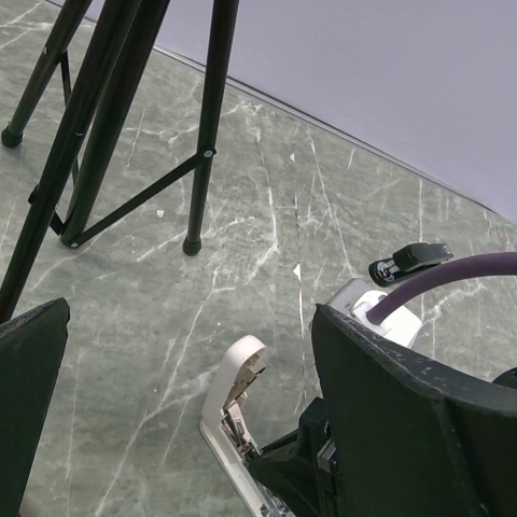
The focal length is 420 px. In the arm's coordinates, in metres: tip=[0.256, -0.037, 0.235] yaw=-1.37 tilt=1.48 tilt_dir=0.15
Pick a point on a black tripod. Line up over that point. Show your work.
Black tripod: pixel (128, 24)
Going straight down, the gripper lands at: (71, 431)
Offset right in the picture ≈ -0.043 m (measured parallel to the ground, though from here the point appears right of the landing spot)
Offset up in the picture ≈ 0.122 m
Picture right, in the arm's axes = (cos(yaw), sin(yaw)) = (cos(-1.37), sin(-1.37)) = (0.199, -0.980)
Picture up, in the arm's axes = (-sin(yaw), cos(yaw)) = (0.980, 0.199)
Move = offset right × picture right + offset up × picture up = -0.043 × (0.199, -0.980) + 0.122 × (0.980, 0.199) = (0.111, 0.066) m
Goal = tip + move = (0.256, -0.037) + (0.111, 0.066) = (0.367, 0.029) m
Length of the move = √(0.111² + 0.066²) = 0.129 m
Already lined up (within 0.02 m)? 0.129 ≥ 0.02, so no
